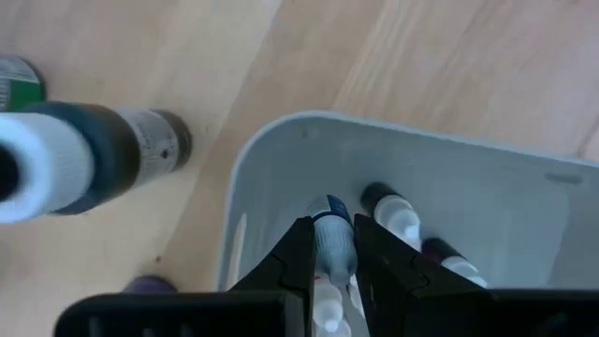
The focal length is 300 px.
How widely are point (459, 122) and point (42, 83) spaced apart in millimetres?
231

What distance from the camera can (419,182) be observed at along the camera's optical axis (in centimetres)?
17.7

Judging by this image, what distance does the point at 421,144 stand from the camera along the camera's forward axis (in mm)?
173

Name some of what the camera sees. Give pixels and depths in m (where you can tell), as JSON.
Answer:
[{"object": "small blue-capped bottle", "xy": [329, 214], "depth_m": 0.107}, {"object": "white bin", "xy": [280, 131]}, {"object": "black-capped bottle", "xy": [383, 198], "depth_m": 0.157}]

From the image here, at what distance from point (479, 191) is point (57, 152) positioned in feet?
0.66

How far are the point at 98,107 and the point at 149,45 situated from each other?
7.4cm

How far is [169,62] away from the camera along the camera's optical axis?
162 mm

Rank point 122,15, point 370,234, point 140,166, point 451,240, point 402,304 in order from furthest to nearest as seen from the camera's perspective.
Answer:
1. point 451,240
2. point 122,15
3. point 140,166
4. point 370,234
5. point 402,304

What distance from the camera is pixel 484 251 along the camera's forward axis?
0.19 meters

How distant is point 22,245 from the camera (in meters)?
0.17

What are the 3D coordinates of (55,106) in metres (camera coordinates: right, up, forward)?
(-0.072, 0.019, 0.088)

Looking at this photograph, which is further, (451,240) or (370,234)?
(451,240)

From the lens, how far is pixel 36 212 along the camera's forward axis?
0.07 metres

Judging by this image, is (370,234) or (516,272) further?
(516,272)

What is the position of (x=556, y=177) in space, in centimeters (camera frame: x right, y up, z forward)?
(15.4, -0.4, 18.1)

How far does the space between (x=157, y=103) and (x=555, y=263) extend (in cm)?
26.3

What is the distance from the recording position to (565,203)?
0.607 feet

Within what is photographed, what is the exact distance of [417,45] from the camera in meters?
0.17
